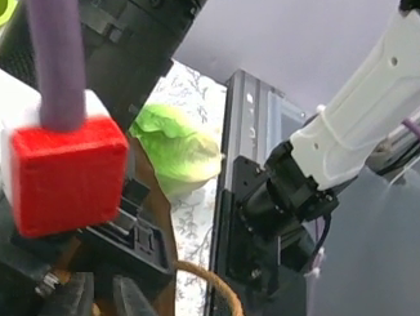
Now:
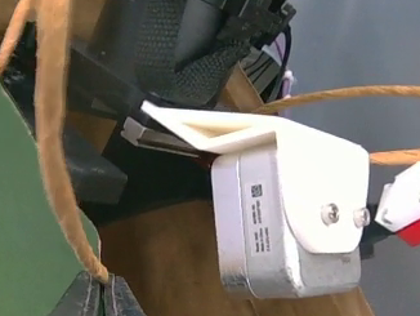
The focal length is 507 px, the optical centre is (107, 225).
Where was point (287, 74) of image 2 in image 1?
[321, 250]
